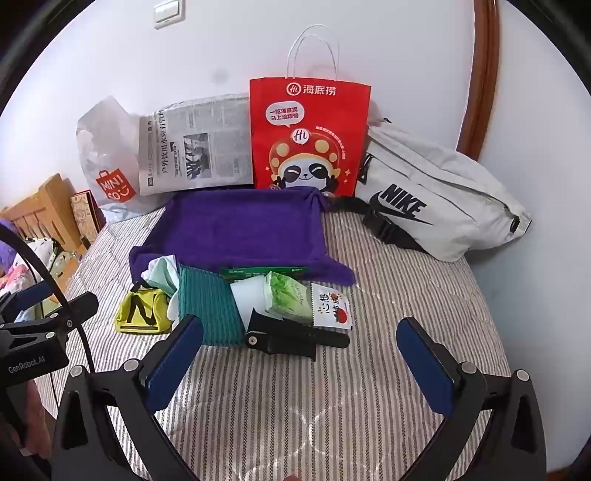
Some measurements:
> Find the grey Nike pouch. Give the pixel, then the depth in millimeters.
(436, 199), 350 mm
> How far does the surface at (190, 281) lie from the point of view of this shot? Roughly is fine.
279 mm, roughly.
